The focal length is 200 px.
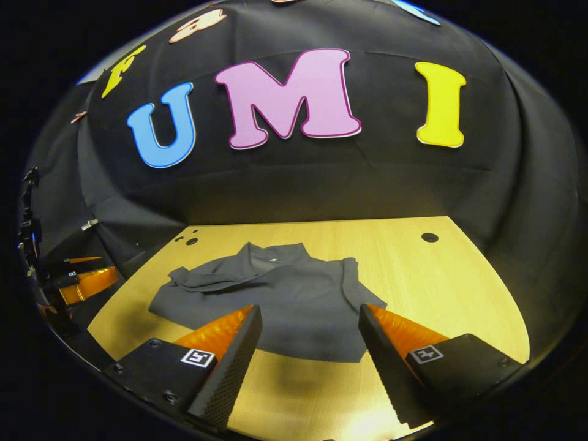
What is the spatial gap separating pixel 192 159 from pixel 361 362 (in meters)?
0.73

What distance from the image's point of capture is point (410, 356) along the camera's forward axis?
5.8 centimetres

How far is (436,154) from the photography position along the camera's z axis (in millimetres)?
421

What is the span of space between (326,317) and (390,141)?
0.49m

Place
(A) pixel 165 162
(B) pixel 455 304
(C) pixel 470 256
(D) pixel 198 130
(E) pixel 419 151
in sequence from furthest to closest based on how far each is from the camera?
(A) pixel 165 162, (D) pixel 198 130, (E) pixel 419 151, (C) pixel 470 256, (B) pixel 455 304

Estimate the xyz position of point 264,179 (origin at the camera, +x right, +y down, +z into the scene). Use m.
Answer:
(-0.091, -0.143, 0.584)

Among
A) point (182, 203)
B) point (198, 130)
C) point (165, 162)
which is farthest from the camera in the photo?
point (182, 203)

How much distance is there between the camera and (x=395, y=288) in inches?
13.67

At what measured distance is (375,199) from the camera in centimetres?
57.4

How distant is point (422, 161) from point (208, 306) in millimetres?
698

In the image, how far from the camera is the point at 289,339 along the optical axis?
285 millimetres

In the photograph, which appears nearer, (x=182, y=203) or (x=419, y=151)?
(x=419, y=151)

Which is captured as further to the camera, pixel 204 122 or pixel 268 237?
pixel 268 237

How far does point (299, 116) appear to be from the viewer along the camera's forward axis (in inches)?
17.04

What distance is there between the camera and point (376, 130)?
42.3 cm

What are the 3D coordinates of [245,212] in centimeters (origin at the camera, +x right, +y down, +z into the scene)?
(-17.6, -3.2, 69.6)

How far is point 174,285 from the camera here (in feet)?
1.48

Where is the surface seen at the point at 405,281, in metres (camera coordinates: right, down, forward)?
(0.241, 0.149, 0.358)

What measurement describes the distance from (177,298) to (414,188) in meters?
0.76

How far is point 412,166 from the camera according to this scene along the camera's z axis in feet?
1.53

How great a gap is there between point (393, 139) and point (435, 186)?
8.92 inches

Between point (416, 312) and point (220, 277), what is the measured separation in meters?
0.47

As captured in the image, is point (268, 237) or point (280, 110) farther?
point (268, 237)
